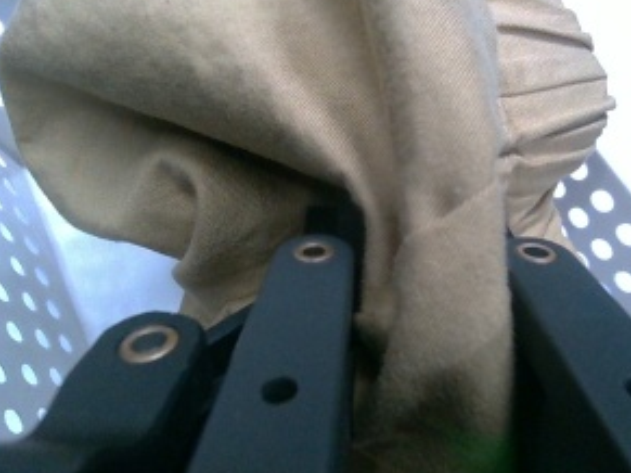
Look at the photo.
dist the spot at (311,248) to the spot at (410,46), in inches?
Answer:
1.5 inches
Could you estimate how far the spot at (541,428) is from the camera, in inches?
Answer:
2.4 inches
Determine the distance from the spot at (22,367) to the spot at (400,129). (in inches)
Answer:
5.7 inches
Could you estimate how far the spot at (311,248) is from the camera, in inches?
Answer:
3.3 inches
Distance between the spot at (541,428) and the spot at (395,461) please
(in inches)
Answer:
1.0 inches
